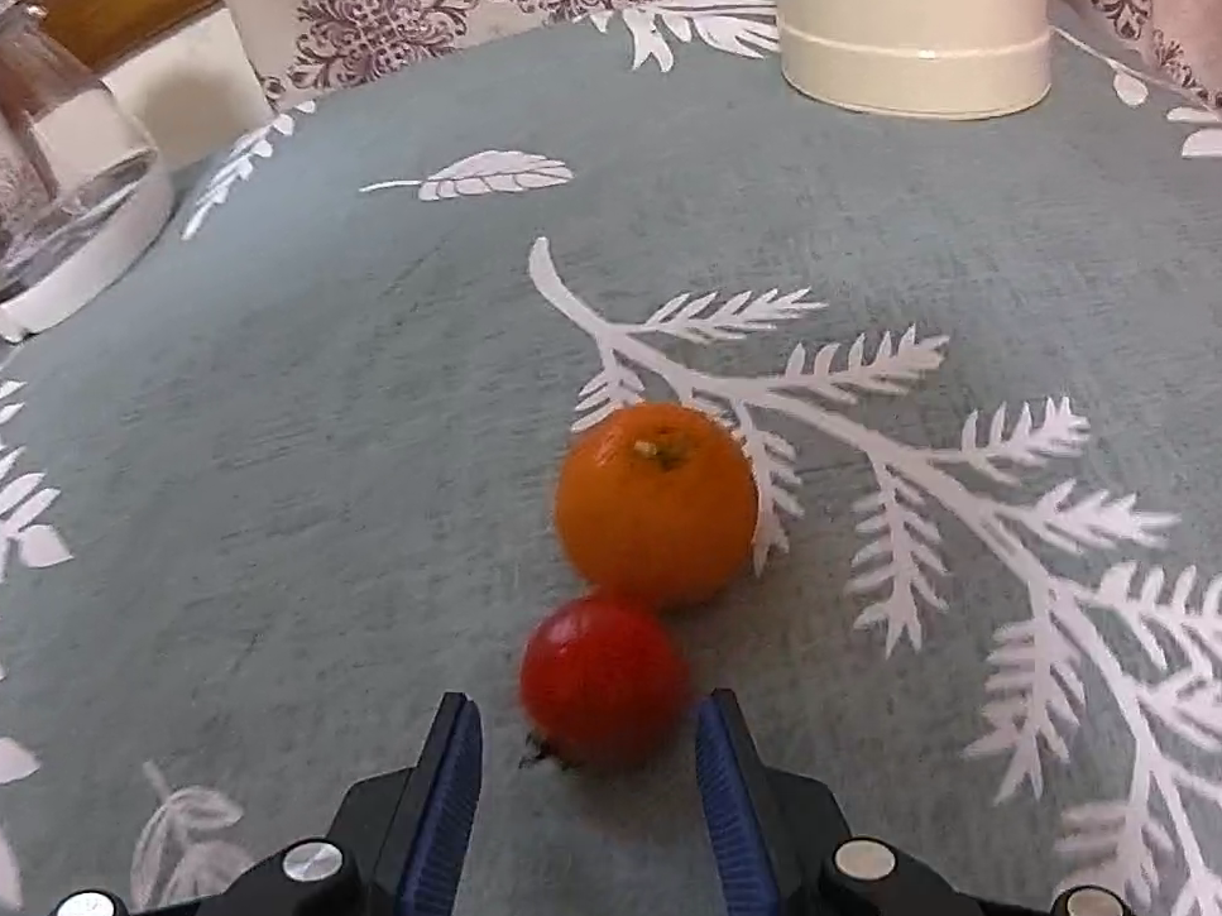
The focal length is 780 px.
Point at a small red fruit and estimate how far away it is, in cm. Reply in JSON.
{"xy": [605, 687], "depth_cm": 12.3}
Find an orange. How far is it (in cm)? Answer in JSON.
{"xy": [655, 506], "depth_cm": 13.5}
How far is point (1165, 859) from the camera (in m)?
0.093
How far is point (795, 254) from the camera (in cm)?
21.2
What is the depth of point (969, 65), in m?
0.236
